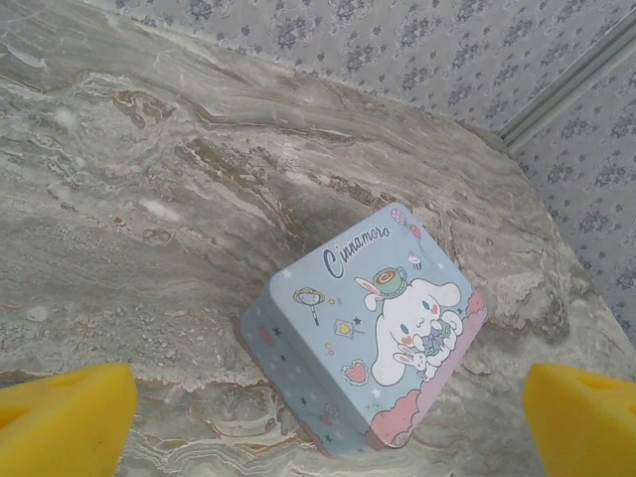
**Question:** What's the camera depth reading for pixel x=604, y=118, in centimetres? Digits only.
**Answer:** 70.2

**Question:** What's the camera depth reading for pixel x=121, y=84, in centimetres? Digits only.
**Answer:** 36.9

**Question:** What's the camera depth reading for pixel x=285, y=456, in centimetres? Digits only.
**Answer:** 26.4

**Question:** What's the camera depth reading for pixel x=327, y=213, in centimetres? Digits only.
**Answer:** 41.5

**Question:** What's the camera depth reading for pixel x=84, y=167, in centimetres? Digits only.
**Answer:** 30.5

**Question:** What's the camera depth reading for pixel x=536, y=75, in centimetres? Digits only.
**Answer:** 71.7

